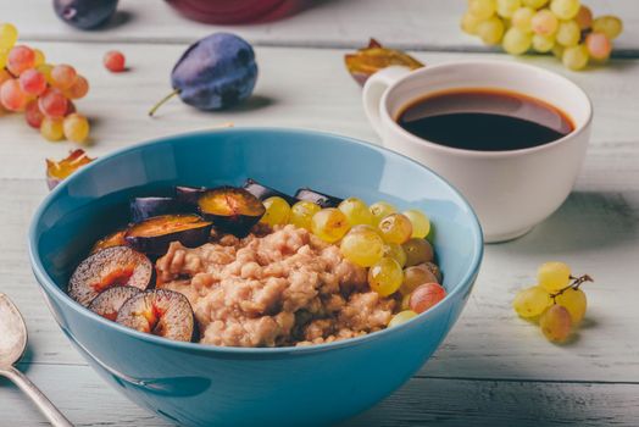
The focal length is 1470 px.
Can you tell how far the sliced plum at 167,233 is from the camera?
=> approx. 563 millimetres
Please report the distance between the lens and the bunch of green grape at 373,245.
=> approx. 548 millimetres
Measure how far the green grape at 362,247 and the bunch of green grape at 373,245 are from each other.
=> approx. 4 millimetres
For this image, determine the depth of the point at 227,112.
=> approx. 801 millimetres
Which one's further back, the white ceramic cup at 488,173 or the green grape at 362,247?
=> the white ceramic cup
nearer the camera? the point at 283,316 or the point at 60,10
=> the point at 283,316
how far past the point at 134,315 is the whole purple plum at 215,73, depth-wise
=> approx. 268 millimetres
